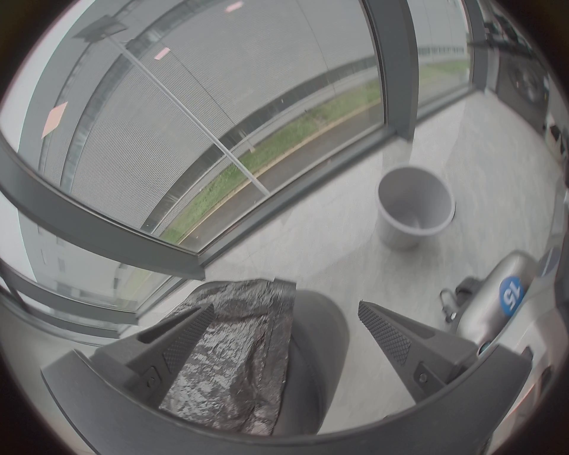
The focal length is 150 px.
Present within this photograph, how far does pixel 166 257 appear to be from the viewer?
61.5cm

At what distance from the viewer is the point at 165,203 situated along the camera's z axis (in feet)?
1.761

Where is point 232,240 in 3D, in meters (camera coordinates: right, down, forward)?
(-0.271, 0.067, 0.778)

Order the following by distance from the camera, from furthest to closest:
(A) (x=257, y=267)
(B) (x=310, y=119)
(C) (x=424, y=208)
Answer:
(A) (x=257, y=267), (B) (x=310, y=119), (C) (x=424, y=208)

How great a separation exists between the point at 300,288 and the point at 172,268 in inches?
23.62

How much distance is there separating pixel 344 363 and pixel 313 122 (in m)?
0.946

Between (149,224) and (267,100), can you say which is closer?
(267,100)

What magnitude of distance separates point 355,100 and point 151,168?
88.1 centimetres

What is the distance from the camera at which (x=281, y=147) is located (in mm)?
595

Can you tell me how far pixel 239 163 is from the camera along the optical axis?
1.867 ft

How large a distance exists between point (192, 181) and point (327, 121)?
618 mm

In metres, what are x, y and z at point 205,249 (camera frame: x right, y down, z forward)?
(-0.459, 0.124, 0.828)

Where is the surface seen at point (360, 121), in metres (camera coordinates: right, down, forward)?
(0.384, -0.538, 0.630)

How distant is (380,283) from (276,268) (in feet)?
1.407

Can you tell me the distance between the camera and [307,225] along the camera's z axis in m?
0.687

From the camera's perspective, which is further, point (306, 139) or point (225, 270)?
point (225, 270)

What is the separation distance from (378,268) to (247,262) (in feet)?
1.923

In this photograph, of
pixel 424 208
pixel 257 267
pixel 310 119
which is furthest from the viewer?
pixel 257 267

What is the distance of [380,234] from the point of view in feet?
1.707

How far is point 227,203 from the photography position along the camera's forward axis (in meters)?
0.688

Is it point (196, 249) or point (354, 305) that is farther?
point (196, 249)

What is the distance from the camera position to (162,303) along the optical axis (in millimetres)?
911

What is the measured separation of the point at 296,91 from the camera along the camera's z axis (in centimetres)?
43.8
